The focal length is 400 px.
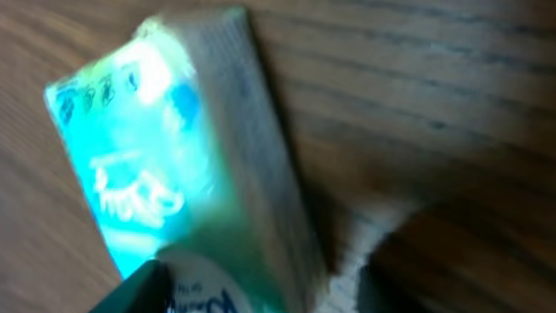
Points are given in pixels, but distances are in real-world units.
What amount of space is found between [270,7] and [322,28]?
0.014m

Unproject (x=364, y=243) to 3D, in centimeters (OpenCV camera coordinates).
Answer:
(2.1, 2.1, 9.6)

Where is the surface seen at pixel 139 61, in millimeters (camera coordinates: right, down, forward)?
(-26, -18, 73)

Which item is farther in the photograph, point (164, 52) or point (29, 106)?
point (29, 106)

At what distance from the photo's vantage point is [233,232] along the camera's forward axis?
8.1cm

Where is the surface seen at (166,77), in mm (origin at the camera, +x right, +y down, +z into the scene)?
(-21, -15, 72)

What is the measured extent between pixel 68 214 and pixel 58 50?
7.1 cm

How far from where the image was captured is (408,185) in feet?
0.279

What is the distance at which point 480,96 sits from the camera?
0.072 metres

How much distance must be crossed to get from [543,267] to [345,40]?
0.059m

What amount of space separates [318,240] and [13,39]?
0.134 m

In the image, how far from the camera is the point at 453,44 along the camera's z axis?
7.1 cm

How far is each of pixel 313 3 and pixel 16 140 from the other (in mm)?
151

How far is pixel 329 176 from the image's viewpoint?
0.309 feet

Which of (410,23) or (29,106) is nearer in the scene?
(410,23)

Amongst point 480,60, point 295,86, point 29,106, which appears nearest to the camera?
point 480,60

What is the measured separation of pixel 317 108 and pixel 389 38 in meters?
0.022

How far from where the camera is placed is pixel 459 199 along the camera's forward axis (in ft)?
0.264

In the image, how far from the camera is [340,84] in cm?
8.5

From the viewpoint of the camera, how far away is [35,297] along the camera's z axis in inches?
8.53

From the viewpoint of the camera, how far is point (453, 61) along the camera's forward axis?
0.072 m

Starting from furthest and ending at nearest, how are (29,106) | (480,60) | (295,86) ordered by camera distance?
(29,106) → (295,86) → (480,60)
